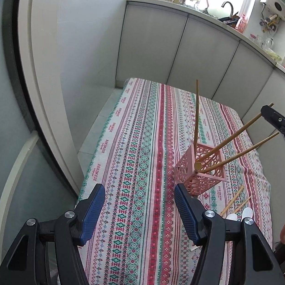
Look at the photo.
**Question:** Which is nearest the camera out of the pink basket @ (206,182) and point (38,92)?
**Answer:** point (38,92)

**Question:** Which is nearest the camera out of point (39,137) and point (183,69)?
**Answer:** point (39,137)

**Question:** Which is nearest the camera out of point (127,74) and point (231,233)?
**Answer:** point (231,233)

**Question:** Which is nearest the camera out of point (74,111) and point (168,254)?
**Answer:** point (168,254)

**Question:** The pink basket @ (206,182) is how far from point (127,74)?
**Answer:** about 101.5 cm

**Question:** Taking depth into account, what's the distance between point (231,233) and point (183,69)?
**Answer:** about 107.9 cm

